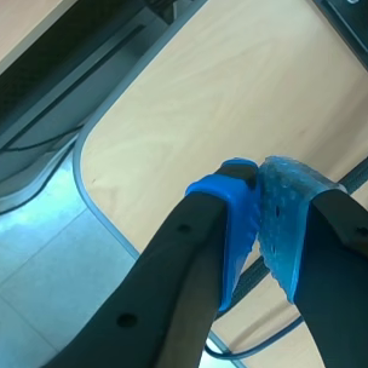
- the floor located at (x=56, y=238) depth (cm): 123.1
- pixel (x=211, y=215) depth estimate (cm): 9.7
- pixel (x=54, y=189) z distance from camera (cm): 120.1
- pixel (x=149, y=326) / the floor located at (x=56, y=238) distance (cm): 121.1
